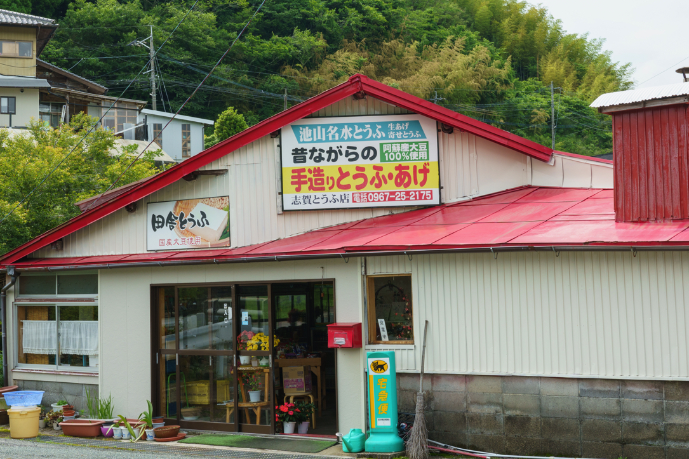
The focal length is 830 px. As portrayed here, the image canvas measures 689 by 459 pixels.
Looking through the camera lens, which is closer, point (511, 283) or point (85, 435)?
point (511, 283)

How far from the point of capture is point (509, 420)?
32.8 feet

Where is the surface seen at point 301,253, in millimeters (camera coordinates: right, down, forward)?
(-572, 314, 10900)

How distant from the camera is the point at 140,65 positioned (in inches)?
1946

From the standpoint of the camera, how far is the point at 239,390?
12060 mm

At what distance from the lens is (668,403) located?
927 centimetres

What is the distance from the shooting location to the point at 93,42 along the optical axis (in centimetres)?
4998

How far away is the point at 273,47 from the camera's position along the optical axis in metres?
49.2

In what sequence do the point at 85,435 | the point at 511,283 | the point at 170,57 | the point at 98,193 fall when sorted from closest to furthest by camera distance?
the point at 511,283, the point at 85,435, the point at 98,193, the point at 170,57

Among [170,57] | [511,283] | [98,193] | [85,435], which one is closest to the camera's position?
[511,283]

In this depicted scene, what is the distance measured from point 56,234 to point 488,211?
6.95m

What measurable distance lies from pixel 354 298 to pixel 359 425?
1640 mm

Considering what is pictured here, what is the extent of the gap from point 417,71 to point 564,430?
41126 millimetres

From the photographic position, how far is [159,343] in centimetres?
1271

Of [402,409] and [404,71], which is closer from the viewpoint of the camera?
[402,409]

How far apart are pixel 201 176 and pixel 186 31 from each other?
37248 millimetres

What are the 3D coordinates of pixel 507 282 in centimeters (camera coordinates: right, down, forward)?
(197, 64, 1014)

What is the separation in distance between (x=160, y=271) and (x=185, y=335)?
1.05 m

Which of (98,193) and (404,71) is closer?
(98,193)

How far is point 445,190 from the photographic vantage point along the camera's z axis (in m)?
12.0

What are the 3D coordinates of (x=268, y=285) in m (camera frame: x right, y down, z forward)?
(-1.08, 0.79, 11.79)

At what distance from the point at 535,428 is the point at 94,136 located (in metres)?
20.9

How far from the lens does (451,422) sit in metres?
10.3
